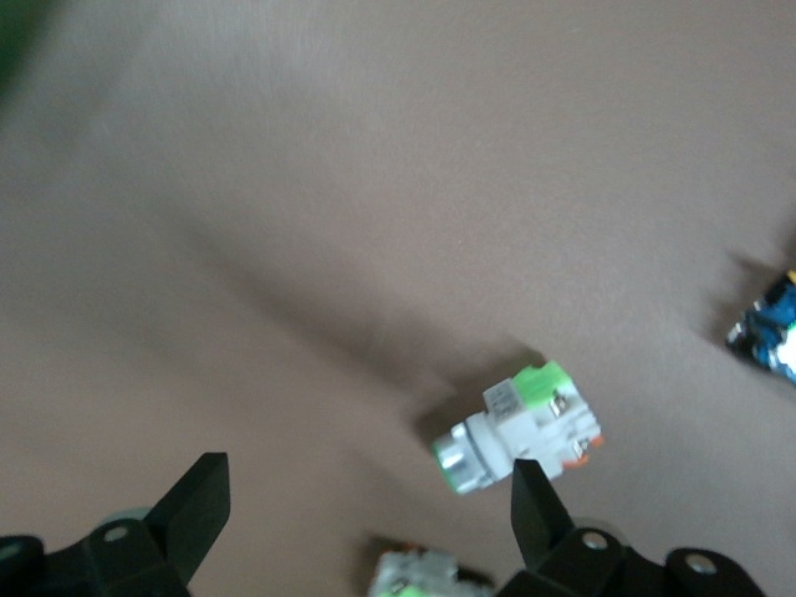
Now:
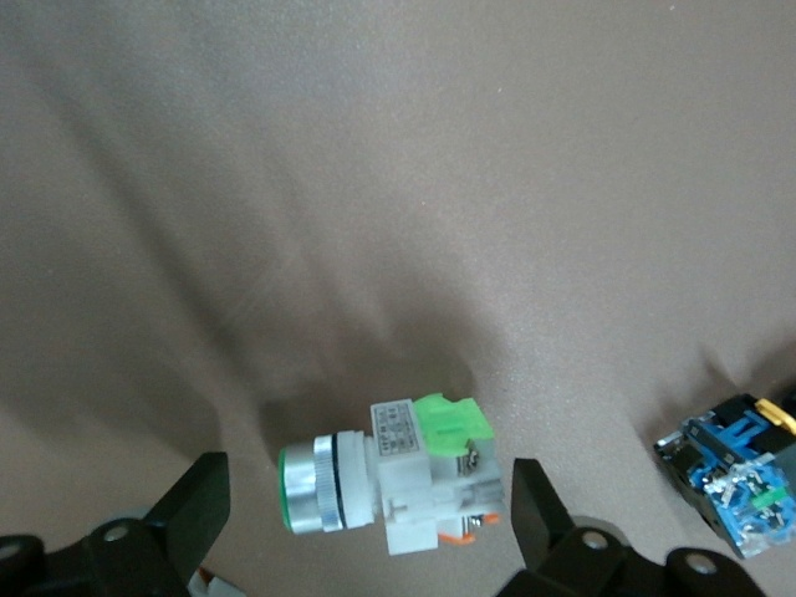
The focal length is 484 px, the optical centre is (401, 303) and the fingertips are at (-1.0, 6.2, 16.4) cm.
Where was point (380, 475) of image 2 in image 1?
[501, 434]
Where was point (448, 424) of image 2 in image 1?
[538, 385]
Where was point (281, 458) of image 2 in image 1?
[434, 449]
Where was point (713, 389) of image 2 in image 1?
[756, 280]
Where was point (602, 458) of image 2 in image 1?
[680, 367]
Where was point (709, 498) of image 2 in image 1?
[777, 369]
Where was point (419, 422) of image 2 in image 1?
[518, 390]
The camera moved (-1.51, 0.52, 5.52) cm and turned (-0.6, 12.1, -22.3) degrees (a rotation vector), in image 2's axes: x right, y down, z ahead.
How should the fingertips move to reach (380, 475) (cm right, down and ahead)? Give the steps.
In image 1: (501, 434)
Lens distortion: small
Without the rotation = (501, 434) rotated by (0.6, -12.1, 22.3) degrees = (345, 436)
Disparity in y = 436 − 475 = -39 px
Pixels from centre = 436 − 303 = 133 px
Depth = (focal length × move down − pixels from centre × move ahead) / disparity = (484 × 0.52 − 133 × 5.52) / (-39) = (251.68 − 734.16) / (-39) = -482.48 / (-39) = 12.4 cm
Right of the camera = (x − centre x) × depth / focal length = (380 − 401) × 12.4 / 484 = -0.5 cm
Down from the camera = (y − centre y) × depth / focal length = (475 − 303) × 12.4 / 484 = 4.4 cm
From the fingertips = (right, down, depth) − fingertips = (-0.5, 4.4, 12.4) − (-1.0, 6.2, 16.4) = (0.5, -1.8, -4.0) cm
Between the fingers? no
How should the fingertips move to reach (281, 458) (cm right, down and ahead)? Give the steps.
In image 1: (434, 449)
Lens distortion: small
Without the rotation = (434, 449) rotated by (0.6, -12.1, 22.3) degrees = (276, 428)
Disparity in y = 428 − 458 = -30 px
Pixels from centre = 428 − 303 = 125 px
Depth = (focal length × move down − pixels from centre × move ahead) / disparity = (484 × 0.52 − 125 × 5.52) / (-30) = (251.68 − 690) / (-30) = -438.32 / (-30) = 14.6 cm
Right of the camera = (x − centre x) × depth / focal length = (281 − 401) × 14.6 / 484 = -3.6 cm
Down from the camera = (y − centre y) × depth / focal length = (458 − 303) × 14.6 / 484 = 4.7 cm
From the fingertips = (right, down, depth) − fingertips = (-3.6, 4.7, 14.6) − (-1.0, 6.2, 16.4) = (-2.6, -1.5, -1.8) cm
Between the fingers? maybe
